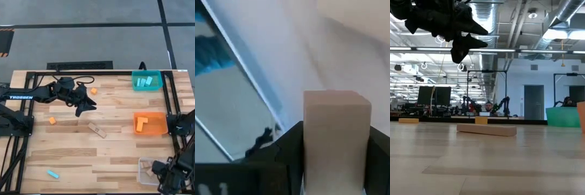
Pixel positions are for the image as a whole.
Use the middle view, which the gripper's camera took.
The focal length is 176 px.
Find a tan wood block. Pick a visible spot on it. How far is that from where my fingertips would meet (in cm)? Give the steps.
Where the fingertips would meet: pixel (328, 129), depth ≈ 10.9 cm
Tan wood block: pixel (336, 130), depth ≈ 7.7 cm
Forward = object depth − fingertip depth = 7.7 − 10.9 = -3.2 cm
Right of the fingertips ≈ 0.1 cm
Down from the fingertips ≈ -0.5 cm
Straight-line distance = √(forward² + right² + down²) = √((-3.2)² + 0.1² + (-0.5)²) = 3.2 cm
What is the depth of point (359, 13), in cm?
11.6
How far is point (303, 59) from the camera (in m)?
0.145
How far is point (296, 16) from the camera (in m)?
0.131
